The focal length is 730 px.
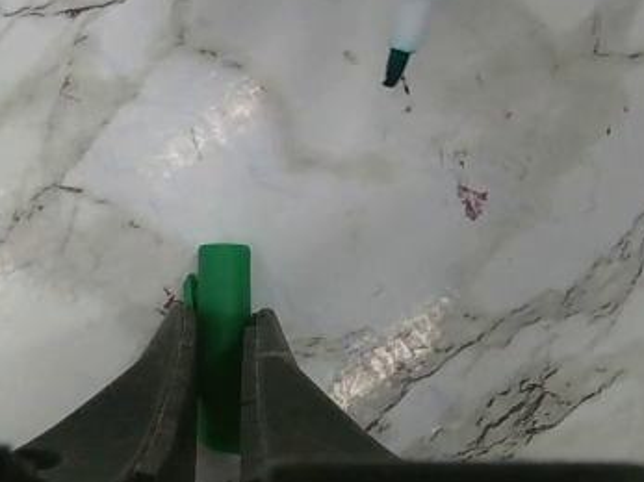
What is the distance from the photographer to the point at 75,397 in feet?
0.477

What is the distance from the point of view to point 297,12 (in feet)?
0.537

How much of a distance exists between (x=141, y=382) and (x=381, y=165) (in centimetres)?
8.4

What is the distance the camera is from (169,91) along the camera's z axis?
0.509 ft

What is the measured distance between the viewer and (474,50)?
174mm

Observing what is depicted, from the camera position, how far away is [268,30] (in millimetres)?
162

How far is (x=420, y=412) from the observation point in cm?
16.4

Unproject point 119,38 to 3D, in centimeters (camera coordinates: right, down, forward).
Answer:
(-4.4, -4.4, 15.3)

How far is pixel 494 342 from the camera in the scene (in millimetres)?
170

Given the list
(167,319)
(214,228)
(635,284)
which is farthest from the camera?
(635,284)

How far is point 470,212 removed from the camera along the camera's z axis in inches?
6.72

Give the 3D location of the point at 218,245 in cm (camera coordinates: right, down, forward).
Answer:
(-2.1, 0.1, 14.4)

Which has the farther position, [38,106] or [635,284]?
[635,284]

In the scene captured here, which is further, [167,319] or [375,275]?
[375,275]

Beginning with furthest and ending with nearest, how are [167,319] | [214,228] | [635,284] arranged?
[635,284] > [214,228] > [167,319]

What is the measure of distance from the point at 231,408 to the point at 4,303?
5.1cm

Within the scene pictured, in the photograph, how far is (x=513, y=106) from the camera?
17.5 centimetres

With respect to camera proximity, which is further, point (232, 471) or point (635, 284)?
point (635, 284)

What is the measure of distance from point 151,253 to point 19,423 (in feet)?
0.143

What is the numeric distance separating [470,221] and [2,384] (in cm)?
10.8

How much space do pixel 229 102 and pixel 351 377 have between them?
0.216ft

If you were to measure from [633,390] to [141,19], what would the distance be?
0.465 ft

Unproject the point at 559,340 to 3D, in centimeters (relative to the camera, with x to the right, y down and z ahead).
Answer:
(5.5, 2.3, 17.4)
